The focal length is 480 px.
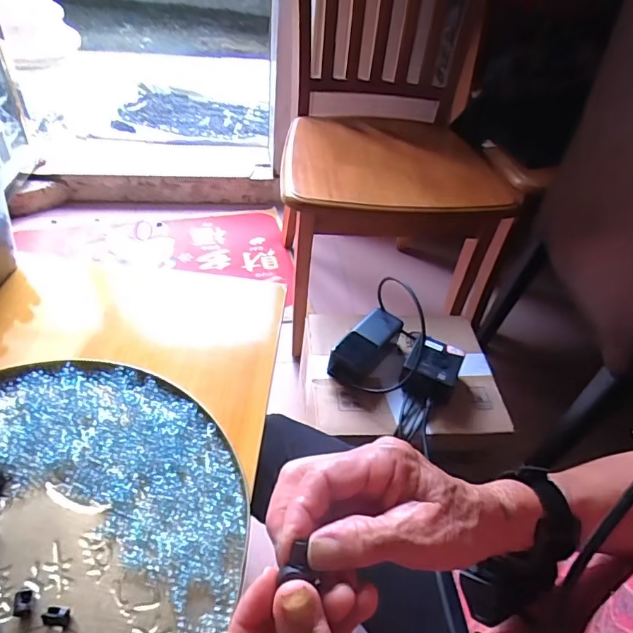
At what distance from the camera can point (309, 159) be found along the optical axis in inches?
35.15

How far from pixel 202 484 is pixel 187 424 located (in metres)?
0.052

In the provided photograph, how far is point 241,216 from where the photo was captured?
1541 mm

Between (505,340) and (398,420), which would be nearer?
(398,420)

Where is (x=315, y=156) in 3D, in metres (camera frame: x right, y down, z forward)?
(-0.002, -0.304, 0.904)

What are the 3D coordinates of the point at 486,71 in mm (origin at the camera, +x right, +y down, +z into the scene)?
(377, -544, 1057)

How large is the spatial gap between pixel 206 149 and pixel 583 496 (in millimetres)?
1657

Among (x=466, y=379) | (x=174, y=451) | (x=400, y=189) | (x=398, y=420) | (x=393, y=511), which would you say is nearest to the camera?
(x=393, y=511)

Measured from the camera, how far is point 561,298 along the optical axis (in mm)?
1287

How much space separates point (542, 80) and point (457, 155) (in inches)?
11.84

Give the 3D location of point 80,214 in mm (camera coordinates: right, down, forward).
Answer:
(-715, -310, 1446)

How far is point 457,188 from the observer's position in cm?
87.0

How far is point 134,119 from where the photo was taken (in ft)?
6.667

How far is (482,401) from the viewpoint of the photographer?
2.286 feet

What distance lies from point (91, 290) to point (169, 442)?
3.949 feet

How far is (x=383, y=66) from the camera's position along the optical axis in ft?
3.587

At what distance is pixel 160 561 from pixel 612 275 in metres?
0.772

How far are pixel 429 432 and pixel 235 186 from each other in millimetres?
1152

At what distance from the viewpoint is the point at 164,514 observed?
0.328 metres

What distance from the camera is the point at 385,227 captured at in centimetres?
88.8

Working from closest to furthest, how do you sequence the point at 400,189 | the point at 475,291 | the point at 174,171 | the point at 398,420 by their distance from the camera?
the point at 398,420 → the point at 400,189 → the point at 475,291 → the point at 174,171

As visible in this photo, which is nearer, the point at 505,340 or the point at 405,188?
the point at 405,188

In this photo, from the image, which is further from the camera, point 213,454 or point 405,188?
point 405,188
